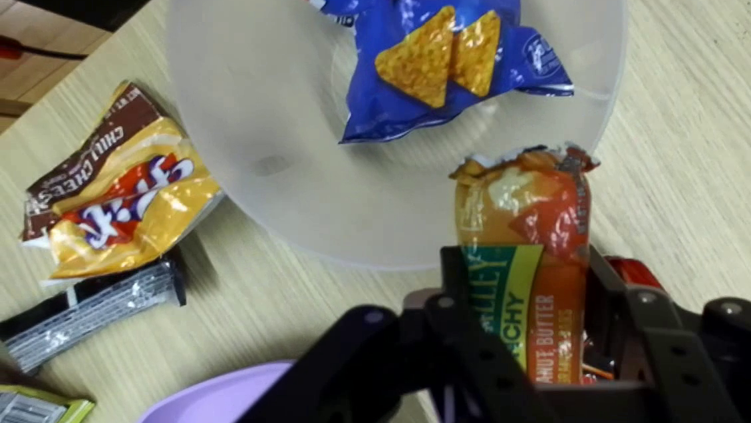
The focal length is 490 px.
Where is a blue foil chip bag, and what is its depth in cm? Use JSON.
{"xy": [448, 48], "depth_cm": 23.0}
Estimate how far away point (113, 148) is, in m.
0.302
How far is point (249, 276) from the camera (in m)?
0.323
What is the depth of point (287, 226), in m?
0.229
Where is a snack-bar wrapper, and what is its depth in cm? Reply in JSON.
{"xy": [521, 194], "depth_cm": 14.6}
